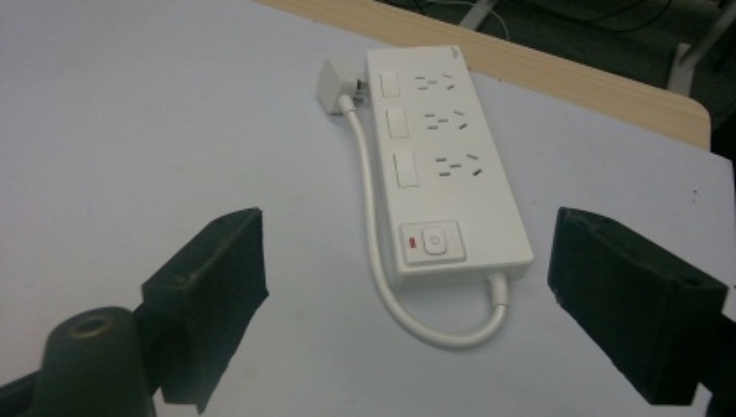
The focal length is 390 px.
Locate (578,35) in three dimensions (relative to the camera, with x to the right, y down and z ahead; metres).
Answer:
(0.802, -0.659, 1.463)

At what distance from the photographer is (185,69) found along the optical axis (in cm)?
36.7

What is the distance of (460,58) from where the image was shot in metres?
0.34

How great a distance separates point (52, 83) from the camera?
35.4cm

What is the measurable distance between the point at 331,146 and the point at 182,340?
261 millimetres

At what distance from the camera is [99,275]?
254 millimetres

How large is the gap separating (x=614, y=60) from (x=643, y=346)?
166.0cm

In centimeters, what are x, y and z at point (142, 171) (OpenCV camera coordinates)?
(-17.4, -2.8, 30.1)

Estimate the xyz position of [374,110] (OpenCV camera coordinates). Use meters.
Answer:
(0.005, -0.077, 0.305)

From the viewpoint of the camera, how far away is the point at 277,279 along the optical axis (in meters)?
0.25

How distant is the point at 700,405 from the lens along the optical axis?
0.716ft

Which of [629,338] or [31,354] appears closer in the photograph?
[629,338]

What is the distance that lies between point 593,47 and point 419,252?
5.125 feet

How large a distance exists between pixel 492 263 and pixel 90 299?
0.25m

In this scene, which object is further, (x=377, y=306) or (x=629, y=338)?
(x=377, y=306)

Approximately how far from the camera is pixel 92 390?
1.92 inches

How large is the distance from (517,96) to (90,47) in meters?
0.41

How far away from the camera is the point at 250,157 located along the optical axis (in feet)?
1.01

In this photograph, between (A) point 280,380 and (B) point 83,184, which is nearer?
(A) point 280,380

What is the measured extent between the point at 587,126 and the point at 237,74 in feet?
1.04

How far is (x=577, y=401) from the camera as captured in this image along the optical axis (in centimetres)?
21.8

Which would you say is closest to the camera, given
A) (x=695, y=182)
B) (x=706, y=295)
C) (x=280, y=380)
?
(x=706, y=295)

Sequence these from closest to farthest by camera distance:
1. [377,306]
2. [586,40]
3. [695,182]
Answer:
[377,306] → [695,182] → [586,40]
